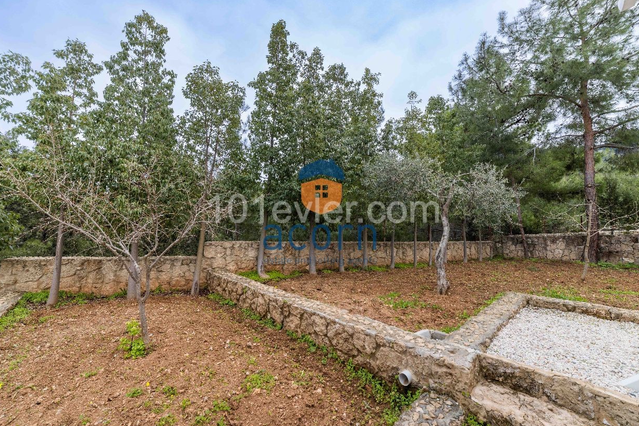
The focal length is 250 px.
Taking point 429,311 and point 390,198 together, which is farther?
point 390,198

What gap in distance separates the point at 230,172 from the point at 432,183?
18.7 ft

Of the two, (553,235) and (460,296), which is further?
(553,235)

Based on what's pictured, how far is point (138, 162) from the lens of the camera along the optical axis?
5.73 metres

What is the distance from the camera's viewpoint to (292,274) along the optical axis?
862 cm

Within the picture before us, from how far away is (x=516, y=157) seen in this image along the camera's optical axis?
37.5 feet

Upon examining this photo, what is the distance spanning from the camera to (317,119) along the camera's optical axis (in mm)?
7454

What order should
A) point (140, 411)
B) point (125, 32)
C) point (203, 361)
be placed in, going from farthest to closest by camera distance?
point (125, 32)
point (203, 361)
point (140, 411)

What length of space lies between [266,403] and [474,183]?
25.1ft

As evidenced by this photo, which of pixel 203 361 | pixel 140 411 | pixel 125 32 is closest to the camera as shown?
pixel 140 411

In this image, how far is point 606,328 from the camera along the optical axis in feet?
14.8

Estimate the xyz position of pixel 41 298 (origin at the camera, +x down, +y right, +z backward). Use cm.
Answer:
(191, -620, -558)

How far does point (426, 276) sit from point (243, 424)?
7.75 meters

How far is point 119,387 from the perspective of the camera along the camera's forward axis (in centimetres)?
287

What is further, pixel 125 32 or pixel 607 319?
pixel 125 32

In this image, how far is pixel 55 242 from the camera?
8.72 m

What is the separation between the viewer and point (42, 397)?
2734 millimetres

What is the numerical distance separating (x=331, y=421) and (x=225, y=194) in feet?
18.4

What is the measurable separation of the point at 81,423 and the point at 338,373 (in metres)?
2.70

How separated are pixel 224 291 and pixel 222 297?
178 millimetres

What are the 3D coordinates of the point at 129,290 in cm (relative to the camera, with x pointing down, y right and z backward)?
(191, -472, -620)

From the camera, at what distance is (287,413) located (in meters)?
2.60

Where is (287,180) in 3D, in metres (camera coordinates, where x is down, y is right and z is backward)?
(-0.97, -0.95, -7.43)
